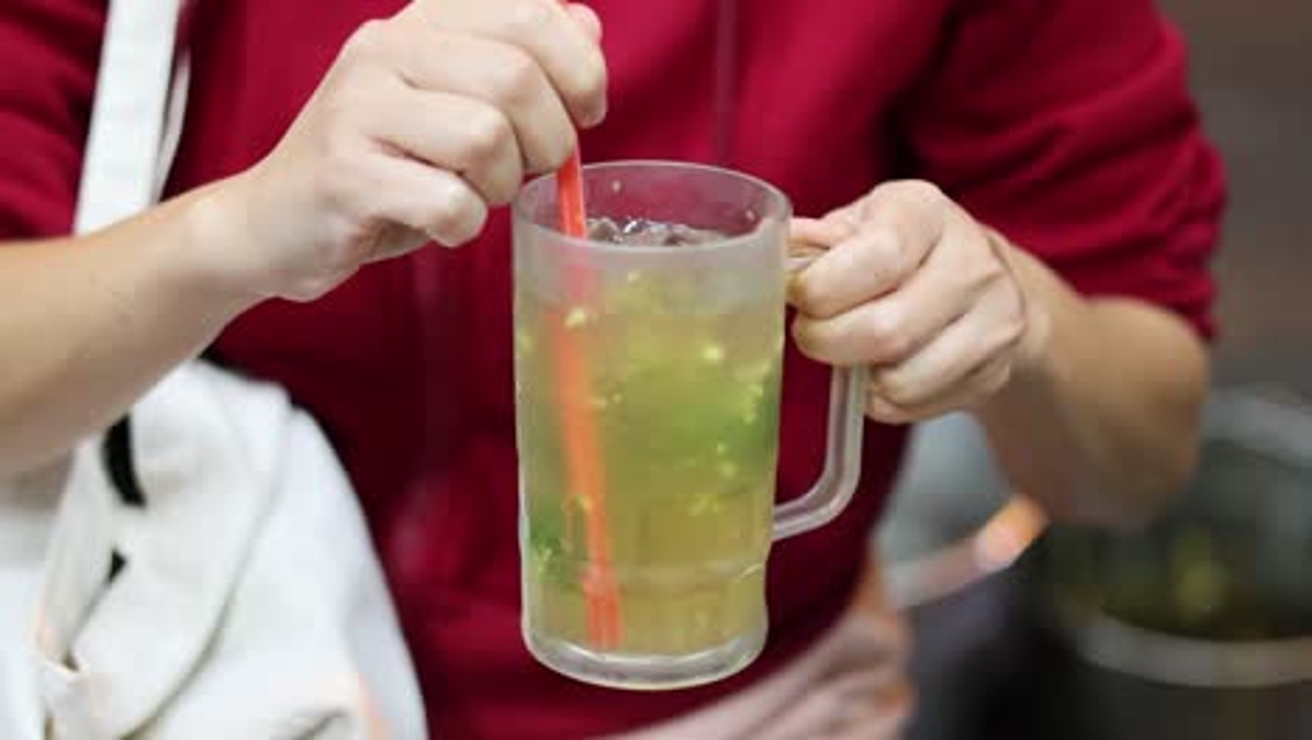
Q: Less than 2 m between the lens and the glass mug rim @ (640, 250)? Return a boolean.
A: true
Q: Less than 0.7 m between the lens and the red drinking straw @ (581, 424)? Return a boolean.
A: false
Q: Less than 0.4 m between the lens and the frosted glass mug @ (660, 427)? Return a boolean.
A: false
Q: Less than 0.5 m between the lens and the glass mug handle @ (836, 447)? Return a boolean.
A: false
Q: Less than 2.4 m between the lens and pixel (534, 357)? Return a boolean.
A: true
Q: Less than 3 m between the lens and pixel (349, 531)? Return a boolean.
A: true
